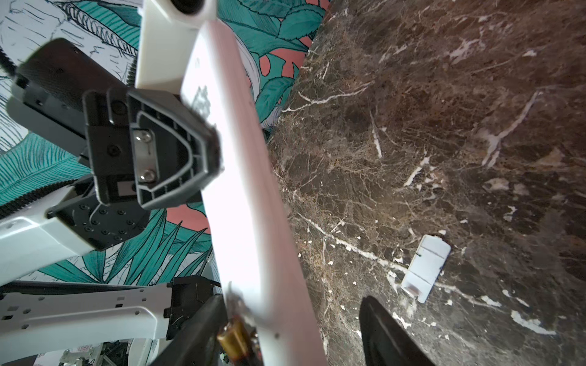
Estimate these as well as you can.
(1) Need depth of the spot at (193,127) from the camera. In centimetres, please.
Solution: 8
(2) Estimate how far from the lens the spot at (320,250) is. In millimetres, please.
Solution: 322
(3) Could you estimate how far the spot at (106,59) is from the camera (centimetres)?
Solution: 42
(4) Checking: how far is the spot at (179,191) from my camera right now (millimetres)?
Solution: 107
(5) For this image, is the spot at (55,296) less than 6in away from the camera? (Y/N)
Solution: N
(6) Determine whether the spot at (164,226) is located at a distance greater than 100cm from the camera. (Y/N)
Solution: N
